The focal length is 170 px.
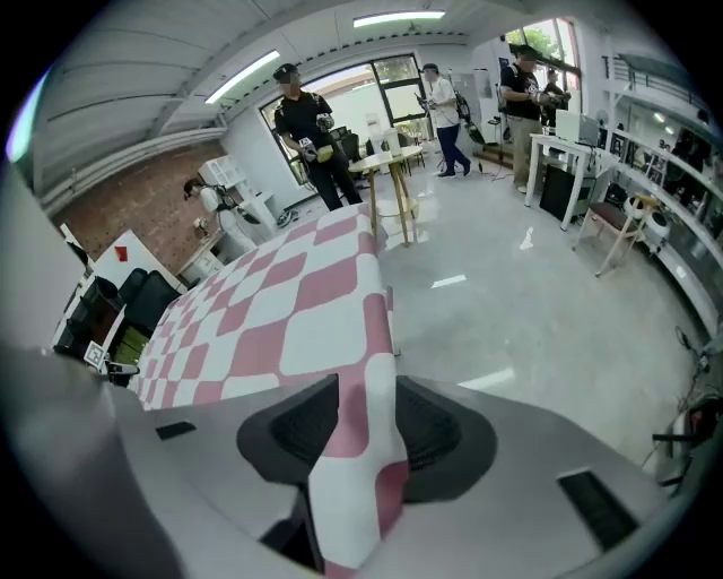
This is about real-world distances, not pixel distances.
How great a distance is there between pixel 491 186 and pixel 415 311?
258.2cm

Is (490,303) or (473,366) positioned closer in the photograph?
(473,366)

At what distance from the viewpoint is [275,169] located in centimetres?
399.4

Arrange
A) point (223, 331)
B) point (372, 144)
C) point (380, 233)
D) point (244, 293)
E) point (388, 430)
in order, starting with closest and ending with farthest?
point (388, 430)
point (223, 331)
point (244, 293)
point (380, 233)
point (372, 144)

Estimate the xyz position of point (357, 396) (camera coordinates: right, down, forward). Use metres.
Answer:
(-0.006, 0.090, 0.138)

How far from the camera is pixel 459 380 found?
867 mm

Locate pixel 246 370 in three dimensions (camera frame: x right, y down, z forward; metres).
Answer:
(-0.155, 0.101, 0.191)

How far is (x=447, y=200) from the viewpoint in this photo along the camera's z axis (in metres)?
2.121

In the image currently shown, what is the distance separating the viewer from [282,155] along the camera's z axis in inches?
150.82

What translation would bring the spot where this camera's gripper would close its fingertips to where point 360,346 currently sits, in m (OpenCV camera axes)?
(0.004, -0.001, 0.061)

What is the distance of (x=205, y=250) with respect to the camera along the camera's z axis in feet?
6.820

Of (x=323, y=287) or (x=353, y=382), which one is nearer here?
(x=353, y=382)

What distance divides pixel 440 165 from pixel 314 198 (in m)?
3.470

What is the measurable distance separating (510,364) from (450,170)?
3427mm

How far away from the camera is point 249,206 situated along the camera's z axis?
319.1 centimetres

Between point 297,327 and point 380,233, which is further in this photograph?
point 380,233

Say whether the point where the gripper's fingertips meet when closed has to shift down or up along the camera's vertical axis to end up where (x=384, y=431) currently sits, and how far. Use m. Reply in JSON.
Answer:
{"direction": "down", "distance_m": 0.055}

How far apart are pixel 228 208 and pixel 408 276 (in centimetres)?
280.5

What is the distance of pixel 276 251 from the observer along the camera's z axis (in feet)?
1.286

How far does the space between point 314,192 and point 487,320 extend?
5423 millimetres

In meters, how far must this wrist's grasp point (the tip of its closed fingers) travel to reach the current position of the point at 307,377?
0.081

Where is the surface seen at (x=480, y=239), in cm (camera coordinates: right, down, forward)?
(115.4, -54.4, 148.2)

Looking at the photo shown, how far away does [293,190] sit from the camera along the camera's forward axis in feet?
14.846

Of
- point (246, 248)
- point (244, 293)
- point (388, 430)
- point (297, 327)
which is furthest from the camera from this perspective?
point (246, 248)

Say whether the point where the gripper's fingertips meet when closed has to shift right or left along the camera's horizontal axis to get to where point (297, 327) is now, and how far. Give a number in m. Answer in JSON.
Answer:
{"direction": "left", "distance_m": 0.078}

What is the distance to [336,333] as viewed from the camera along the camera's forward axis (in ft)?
0.611
